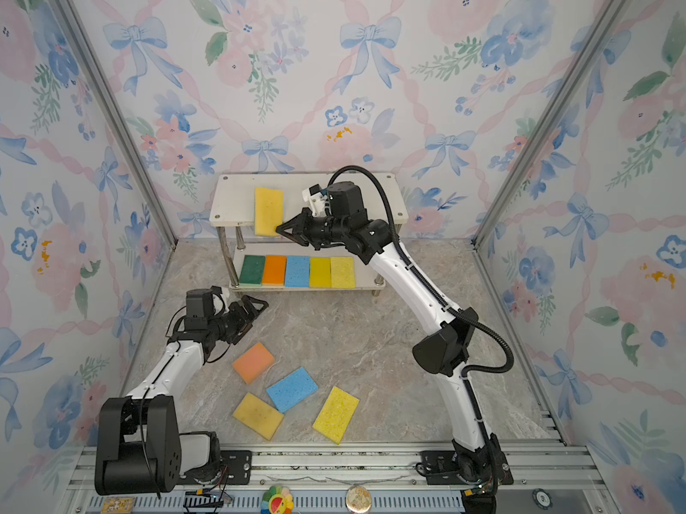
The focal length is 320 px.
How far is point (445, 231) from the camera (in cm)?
124.4
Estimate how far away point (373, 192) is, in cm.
63.1
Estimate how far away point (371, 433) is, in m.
0.806
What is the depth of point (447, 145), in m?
0.979
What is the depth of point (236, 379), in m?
0.892
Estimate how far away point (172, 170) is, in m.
1.036
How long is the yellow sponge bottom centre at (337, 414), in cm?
11.4
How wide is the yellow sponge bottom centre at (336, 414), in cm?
7.9
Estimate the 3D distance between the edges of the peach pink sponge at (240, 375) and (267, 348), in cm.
10.3
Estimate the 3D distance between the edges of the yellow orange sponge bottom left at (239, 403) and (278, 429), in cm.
11.8
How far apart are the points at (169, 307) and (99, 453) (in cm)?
65.7
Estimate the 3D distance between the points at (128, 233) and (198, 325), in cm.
49.2
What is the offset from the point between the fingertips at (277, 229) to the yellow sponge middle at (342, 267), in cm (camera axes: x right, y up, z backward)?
18.7, -8.7, -26.5
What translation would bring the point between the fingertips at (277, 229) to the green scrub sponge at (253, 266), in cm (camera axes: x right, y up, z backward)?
-10.2, -8.4, -25.9
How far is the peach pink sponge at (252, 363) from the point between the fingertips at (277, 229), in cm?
39.4
